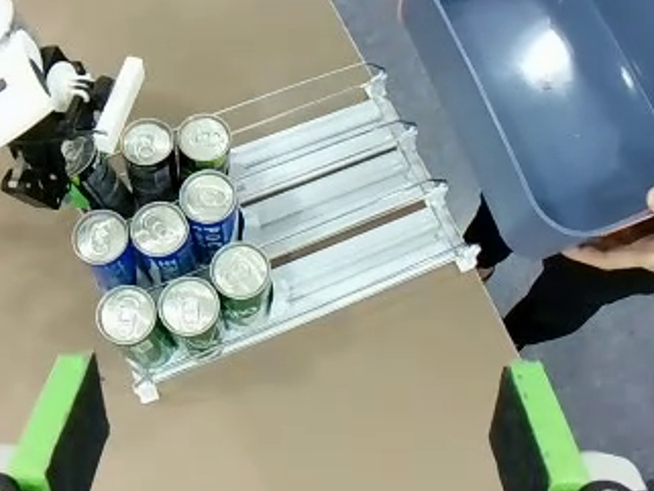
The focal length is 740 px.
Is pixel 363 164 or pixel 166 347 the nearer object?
pixel 166 347

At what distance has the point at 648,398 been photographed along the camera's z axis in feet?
5.41

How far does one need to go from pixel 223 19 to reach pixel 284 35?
80 millimetres

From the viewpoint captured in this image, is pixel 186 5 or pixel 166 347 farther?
pixel 186 5

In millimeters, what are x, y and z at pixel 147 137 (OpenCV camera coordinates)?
(-166, -99, 662)

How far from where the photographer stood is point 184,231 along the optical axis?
630 millimetres

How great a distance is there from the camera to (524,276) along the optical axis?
1.73 m

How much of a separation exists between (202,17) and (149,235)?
36.8 cm

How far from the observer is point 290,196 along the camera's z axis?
79.2 centimetres

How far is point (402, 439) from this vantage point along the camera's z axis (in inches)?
28.43

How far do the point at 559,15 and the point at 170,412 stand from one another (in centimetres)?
54.2

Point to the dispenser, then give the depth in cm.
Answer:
[349, 182], 80.3 cm

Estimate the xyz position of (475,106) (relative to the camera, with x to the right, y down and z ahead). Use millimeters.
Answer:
(111, -101, 532)

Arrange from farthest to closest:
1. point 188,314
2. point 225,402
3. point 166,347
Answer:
point 225,402 → point 166,347 → point 188,314

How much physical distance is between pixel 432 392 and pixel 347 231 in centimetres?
19.3

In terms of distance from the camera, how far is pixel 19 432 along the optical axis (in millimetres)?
697

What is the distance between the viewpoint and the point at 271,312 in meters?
0.75

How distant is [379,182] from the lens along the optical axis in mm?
805
